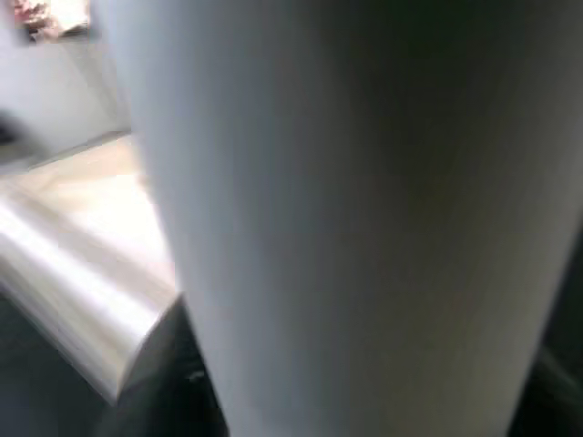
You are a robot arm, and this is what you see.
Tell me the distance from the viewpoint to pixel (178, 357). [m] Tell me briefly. Along the camera's viewing axis, pixel (178, 357) is 0.061 metres out.
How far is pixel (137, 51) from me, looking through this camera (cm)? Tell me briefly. From where the picture was taken, pixel (137, 51) is about 4.0 centimetres away.
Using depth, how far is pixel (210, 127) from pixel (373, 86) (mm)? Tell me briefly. The distance from pixel (210, 127) to pixel (373, 86) is 18 millimetres.
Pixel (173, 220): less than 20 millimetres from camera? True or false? false
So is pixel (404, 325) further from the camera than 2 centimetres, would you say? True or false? true
